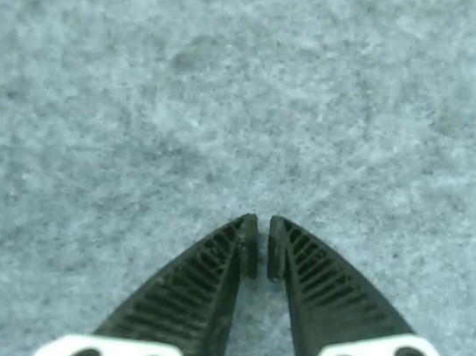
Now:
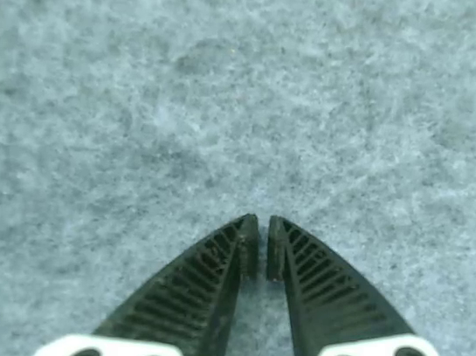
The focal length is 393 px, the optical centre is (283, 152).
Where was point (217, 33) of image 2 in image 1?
[213, 29]
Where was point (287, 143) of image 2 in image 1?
[286, 136]
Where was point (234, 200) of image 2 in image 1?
[235, 194]
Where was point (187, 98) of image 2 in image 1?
[185, 94]
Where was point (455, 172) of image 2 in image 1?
[454, 160]
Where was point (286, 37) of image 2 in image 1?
[281, 31]
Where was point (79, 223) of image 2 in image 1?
[85, 221]
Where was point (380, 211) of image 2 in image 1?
[380, 201]
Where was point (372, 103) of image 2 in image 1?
[369, 93]
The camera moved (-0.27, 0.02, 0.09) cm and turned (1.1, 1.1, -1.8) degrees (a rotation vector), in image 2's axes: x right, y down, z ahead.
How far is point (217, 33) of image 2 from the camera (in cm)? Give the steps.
Same point in image 1: (213, 29)
Lens distortion: small
Corrected for the turn = (213, 29) rotated by (-1.1, -1.1, 1.8) degrees = (209, 35)
Parallax in x = 209 - 217 = -8 px, too small to triangulate
Estimated depth: about 11.8 cm
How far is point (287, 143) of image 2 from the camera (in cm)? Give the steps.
Same point in image 1: (286, 136)
Lens distortion: small
Corrected for the turn = (286, 136) rotated by (-1.1, -1.1, 1.8) degrees = (279, 144)
Parallax in x = 279 - 287 = -8 px, too small to triangulate
Estimated depth: about 12.1 cm
